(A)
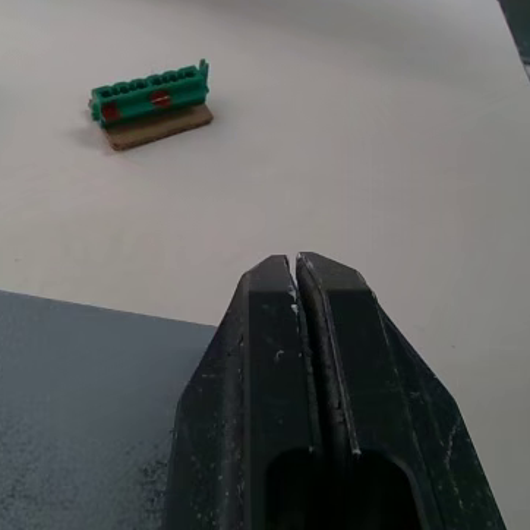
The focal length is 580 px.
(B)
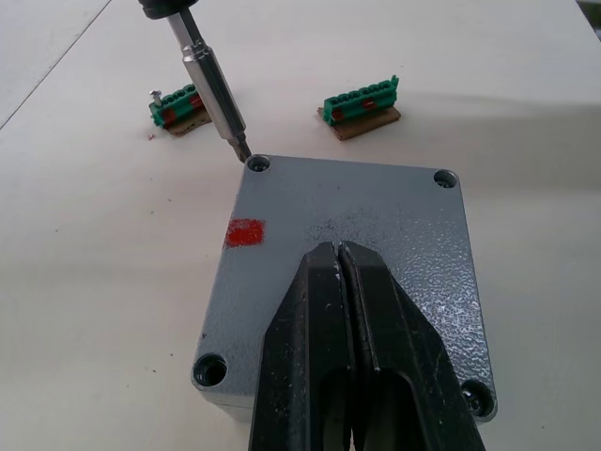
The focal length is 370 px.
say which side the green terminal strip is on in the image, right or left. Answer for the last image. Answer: left
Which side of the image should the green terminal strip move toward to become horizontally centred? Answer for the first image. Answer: right
